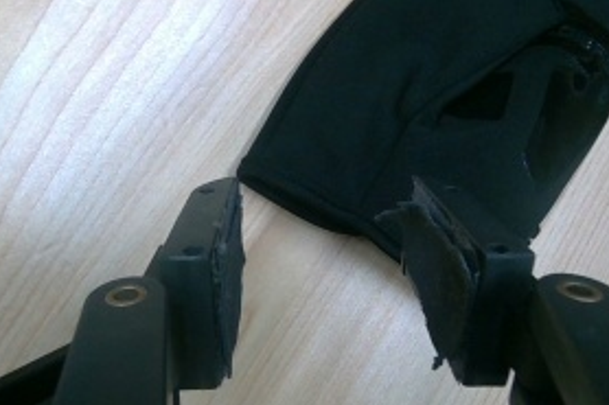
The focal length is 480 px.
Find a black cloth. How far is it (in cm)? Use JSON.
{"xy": [458, 77], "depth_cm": 16.3}
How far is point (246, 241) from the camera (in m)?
0.160
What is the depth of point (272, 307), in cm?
15.8
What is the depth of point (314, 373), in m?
0.156
